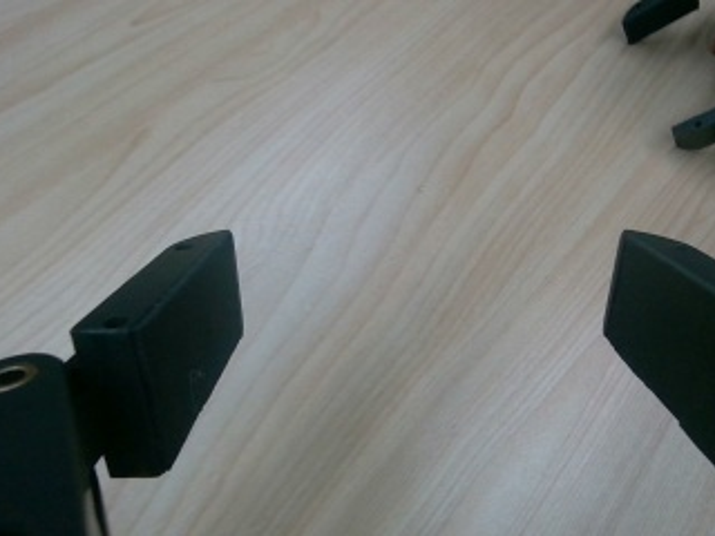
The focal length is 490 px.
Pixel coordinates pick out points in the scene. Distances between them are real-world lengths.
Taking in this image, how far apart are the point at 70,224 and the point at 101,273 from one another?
1.18 inches

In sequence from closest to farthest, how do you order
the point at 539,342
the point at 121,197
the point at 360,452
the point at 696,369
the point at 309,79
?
the point at 696,369, the point at 360,452, the point at 539,342, the point at 121,197, the point at 309,79

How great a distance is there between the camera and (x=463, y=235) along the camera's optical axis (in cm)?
23.1

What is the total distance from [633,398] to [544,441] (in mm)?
46

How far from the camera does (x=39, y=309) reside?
0.684 feet

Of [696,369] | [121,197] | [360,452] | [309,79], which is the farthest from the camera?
[309,79]

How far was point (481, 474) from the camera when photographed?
0.19 m

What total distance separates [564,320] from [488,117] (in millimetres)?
119

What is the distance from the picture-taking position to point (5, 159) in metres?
0.24

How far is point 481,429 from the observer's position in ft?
0.64

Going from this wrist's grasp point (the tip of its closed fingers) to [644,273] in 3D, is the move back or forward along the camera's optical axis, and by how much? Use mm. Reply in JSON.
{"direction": "back", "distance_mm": 18}

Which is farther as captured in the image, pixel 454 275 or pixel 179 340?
pixel 454 275

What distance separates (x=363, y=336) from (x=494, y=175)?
0.360 ft

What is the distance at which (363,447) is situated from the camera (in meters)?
0.19

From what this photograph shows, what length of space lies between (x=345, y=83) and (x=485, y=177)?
93 millimetres

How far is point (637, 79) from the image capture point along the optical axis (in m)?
0.28

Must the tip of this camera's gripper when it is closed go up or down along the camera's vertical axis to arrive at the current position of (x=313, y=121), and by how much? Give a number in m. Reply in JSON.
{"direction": "up", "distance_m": 0.072}

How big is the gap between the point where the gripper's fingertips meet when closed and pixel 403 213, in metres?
0.13

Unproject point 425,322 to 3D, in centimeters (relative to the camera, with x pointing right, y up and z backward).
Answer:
(3.0, -2.4, -21.2)

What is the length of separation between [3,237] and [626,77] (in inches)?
13.29

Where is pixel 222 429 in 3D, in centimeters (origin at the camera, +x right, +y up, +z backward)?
(-5.2, -6.3, -19.1)

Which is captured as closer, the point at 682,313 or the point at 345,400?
the point at 682,313

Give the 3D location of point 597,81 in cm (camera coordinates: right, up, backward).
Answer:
(14.3, 11.1, -27.7)

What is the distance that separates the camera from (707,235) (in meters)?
0.24

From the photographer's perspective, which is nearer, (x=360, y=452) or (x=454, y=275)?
(x=360, y=452)

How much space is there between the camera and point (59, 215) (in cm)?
22.7

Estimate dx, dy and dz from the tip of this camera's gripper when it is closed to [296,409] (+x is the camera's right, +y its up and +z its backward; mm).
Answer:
(-37, -61, -88)
